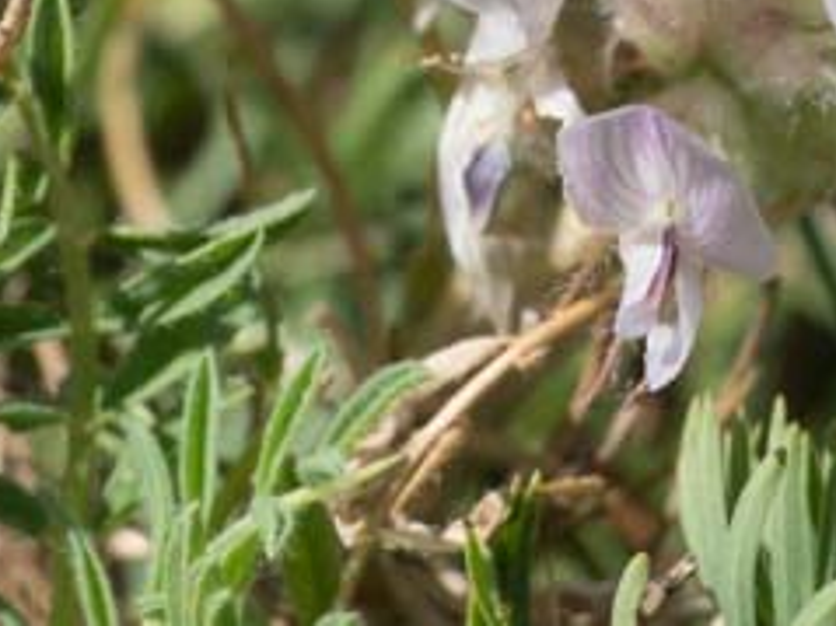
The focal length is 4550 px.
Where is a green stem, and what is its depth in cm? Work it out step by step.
Location: (75, 309)
Endpoints: (29, 92), (85, 522)
Apparent span = √((85 - 29)² + (522 - 92)²) = 434 px
Real span ≈ 1.9 cm
Distance = focal length · real span / apparent span = 4550 · 1.9 / 434 = 19.9 cm
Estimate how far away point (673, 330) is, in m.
0.182
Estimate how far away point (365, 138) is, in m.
0.267
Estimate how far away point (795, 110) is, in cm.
18.9
